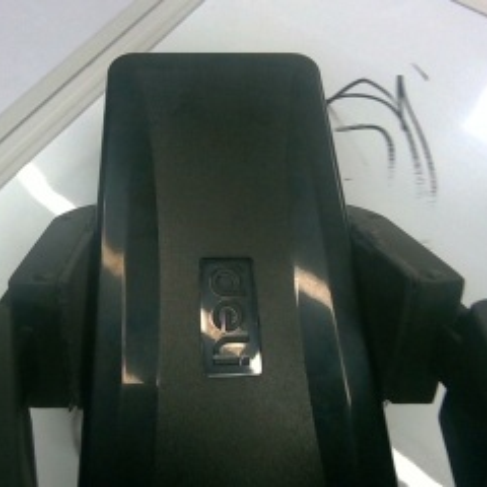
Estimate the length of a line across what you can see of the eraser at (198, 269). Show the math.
Real span ≈ 4.5 cm
Opposite edges: (98, 269), (352, 269)
Apparent span = 352 - 98 = 254 px
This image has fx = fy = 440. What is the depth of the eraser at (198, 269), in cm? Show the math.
Distance = focal length · real span / apparent span = 440 · 4.5 / 254 = 7.8 cm
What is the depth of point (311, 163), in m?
0.082
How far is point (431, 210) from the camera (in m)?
0.121
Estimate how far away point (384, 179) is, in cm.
12.5
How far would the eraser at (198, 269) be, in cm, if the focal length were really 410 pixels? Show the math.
Distance = focal length · real span / apparent span = 410 · 4.5 / 254 = 7.3 cm
